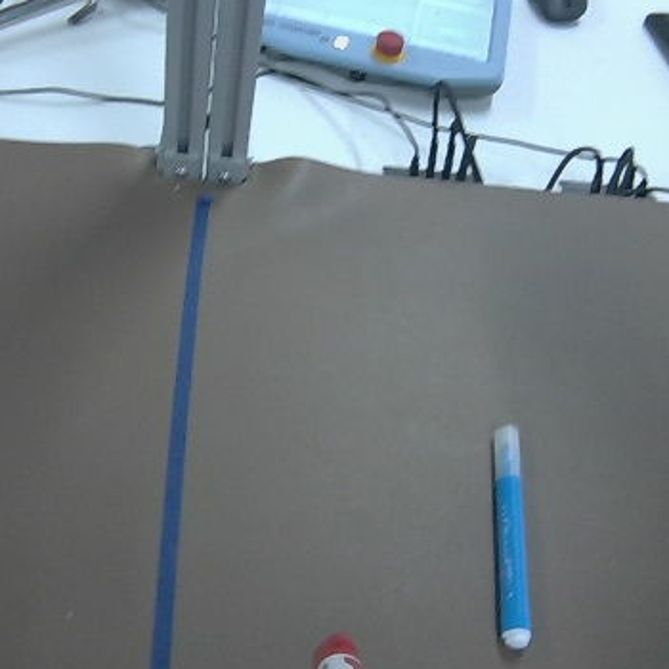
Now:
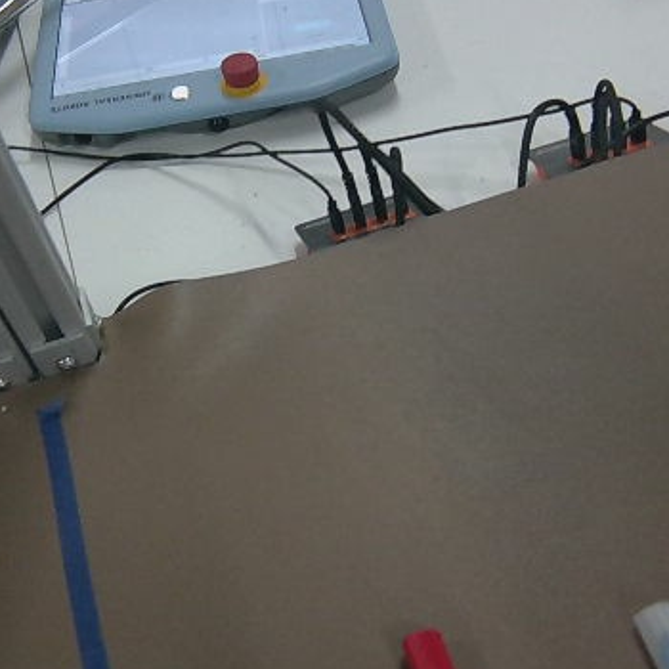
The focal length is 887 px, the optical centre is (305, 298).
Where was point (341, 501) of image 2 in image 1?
[358, 314]
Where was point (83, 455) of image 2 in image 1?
[216, 232]
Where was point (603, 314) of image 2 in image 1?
[555, 280]
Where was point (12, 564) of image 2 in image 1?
[159, 272]
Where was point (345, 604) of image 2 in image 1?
[340, 363]
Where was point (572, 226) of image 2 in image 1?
[562, 225]
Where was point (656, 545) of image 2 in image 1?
[525, 403]
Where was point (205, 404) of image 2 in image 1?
[298, 233]
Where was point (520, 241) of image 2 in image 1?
[526, 221]
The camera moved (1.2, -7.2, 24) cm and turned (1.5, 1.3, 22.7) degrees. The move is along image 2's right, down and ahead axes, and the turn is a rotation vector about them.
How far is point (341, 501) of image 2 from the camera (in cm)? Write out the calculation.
Match in image 1: (358, 314)
Lens distortion: small
With the camera's turn undone = (358, 314) rotated by (-1.5, -1.3, -22.7) degrees = (345, 319)
Parallax in y = 319 - 501 = -182 px
Pixels from centre = 319 - 298 = 21 px
Depth = (focal length * move down - pixels from centre * move ahead) / parallax = (887 * (-7.2) - 21 * 24) / (-182) = (-6386.4 - 504) / (-182) = -6890.4 / (-182) = 37.9 cm
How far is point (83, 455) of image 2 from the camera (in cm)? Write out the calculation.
Match in image 1: (216, 232)
Lens distortion: small
With the camera's turn undone = (216, 232) rotated by (-1.5, -1.3, -22.7) degrees = (182, 298)
Parallax in y = 298 - 455 = -157 px
Pixels from centre = 298 - 298 = 0 px
Depth = (focal length * move down - pixels from centre * move ahead) / parallax = (887 * (-7.2) - 0 * 24) / (-157) = (-6386.4 - 0) / (-157) = -6386.4 / (-157) = 40.7 cm
